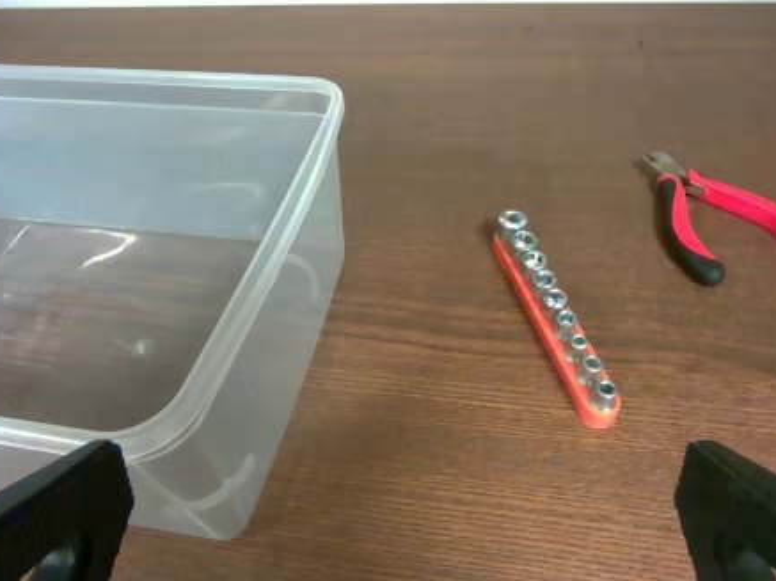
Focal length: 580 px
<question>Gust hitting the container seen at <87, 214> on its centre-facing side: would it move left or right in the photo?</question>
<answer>left</answer>
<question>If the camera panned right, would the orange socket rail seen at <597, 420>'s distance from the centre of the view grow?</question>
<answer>no</answer>
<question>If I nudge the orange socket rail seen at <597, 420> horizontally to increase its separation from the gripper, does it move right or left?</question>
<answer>right</answer>
